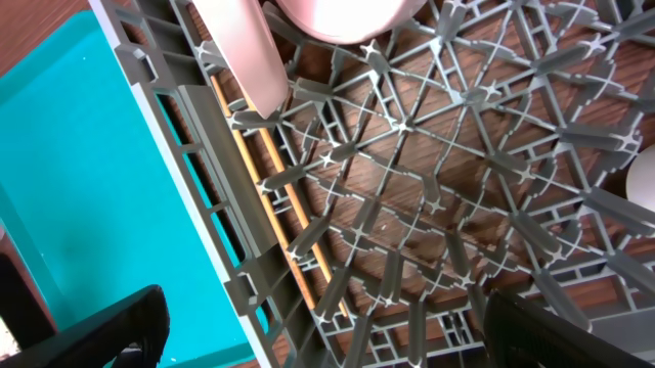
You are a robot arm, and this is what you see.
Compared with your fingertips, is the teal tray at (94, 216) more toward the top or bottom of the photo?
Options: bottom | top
top
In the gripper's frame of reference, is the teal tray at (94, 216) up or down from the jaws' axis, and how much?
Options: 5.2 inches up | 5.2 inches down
5.2 inches down
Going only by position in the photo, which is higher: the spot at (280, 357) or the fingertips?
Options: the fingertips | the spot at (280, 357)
the fingertips
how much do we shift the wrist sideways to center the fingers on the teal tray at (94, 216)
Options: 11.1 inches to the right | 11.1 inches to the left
11.1 inches to the left
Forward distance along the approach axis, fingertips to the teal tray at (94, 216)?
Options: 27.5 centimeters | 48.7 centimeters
27.5 centimeters
